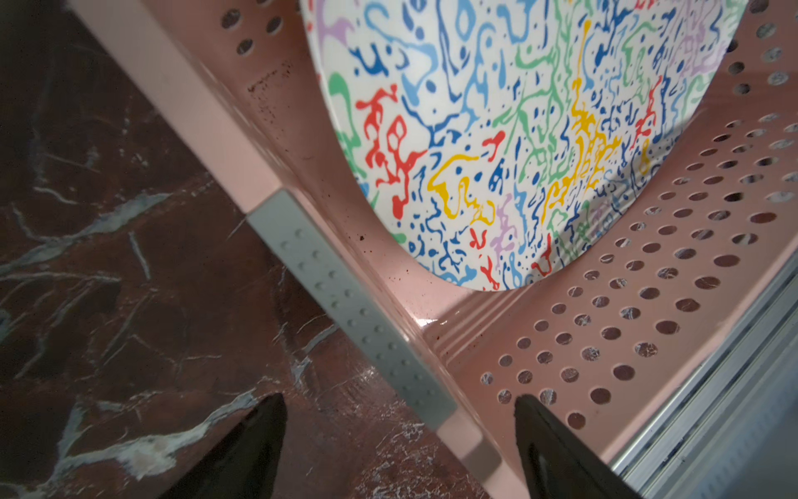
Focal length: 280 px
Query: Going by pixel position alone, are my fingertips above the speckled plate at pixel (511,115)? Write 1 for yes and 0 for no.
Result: 0.
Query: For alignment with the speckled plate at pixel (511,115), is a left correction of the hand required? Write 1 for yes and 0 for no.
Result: 0
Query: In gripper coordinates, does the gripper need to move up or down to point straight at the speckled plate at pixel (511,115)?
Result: Up.
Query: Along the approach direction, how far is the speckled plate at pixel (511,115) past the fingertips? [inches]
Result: 3.0 in.
